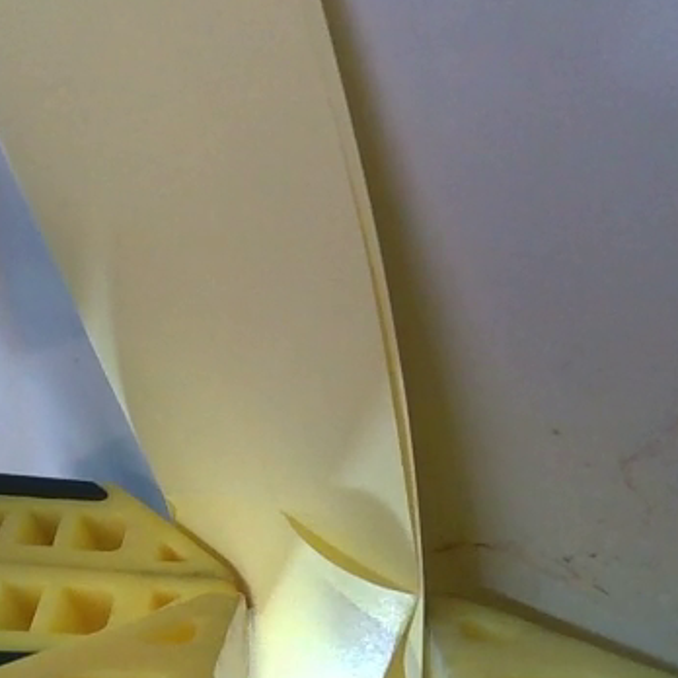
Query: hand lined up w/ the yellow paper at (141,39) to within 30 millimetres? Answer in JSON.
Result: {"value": false}
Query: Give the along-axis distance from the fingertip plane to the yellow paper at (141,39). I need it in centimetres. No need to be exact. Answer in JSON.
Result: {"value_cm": 4}
